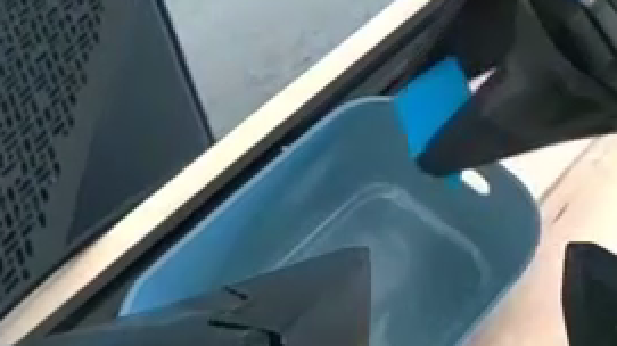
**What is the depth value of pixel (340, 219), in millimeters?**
352 mm

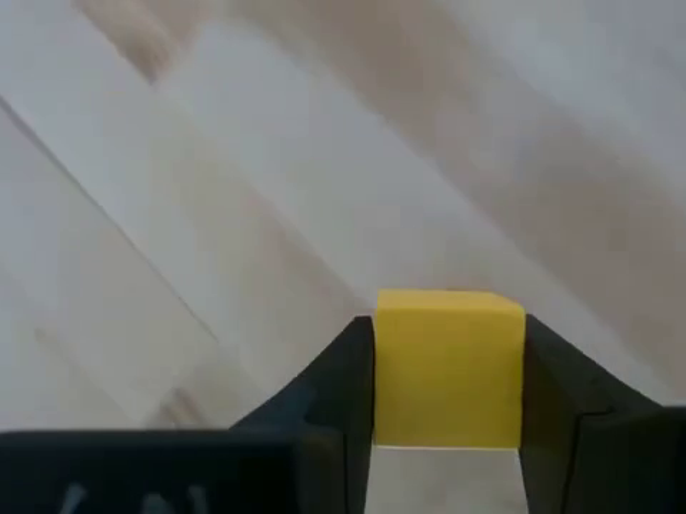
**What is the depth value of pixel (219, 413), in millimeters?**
157 mm

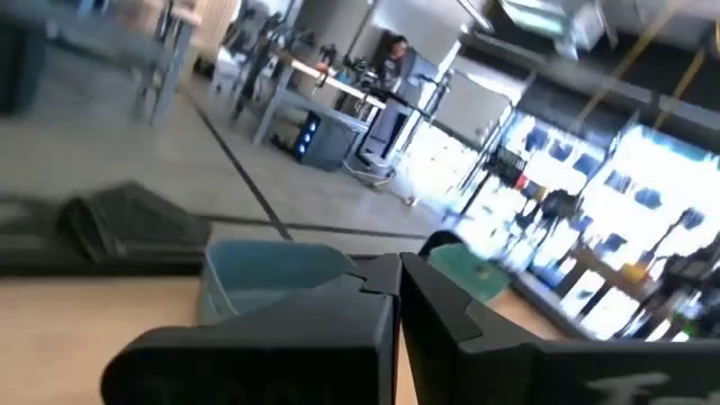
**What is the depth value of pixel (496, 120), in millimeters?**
4594 mm

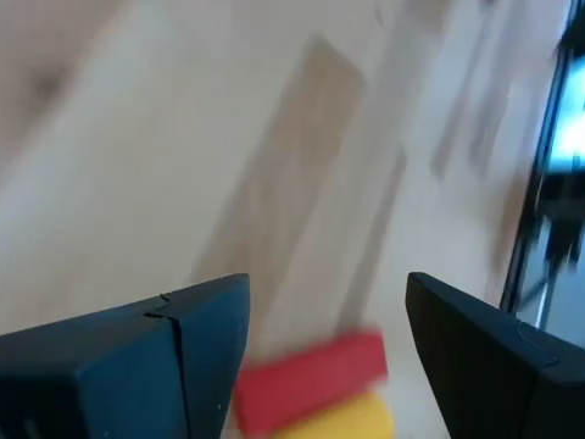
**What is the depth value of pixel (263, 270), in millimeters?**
211 mm

